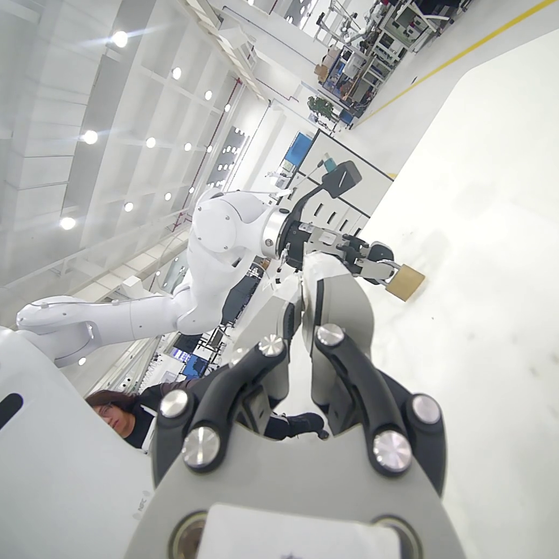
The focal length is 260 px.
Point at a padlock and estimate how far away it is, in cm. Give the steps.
Location: (406, 282)
Opposite edges: (395, 296), (415, 269)
Span in the image = √((415 − 395)² + (296 − 269)²) = 34 px
Actual span ≈ 4.4 cm
Distance = focal length × actual span ÷ span in the image = 260 × 4.4 ÷ 34 = 33.6 cm
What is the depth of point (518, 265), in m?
0.232
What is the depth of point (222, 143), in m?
5.530
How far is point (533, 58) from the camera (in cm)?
33.6
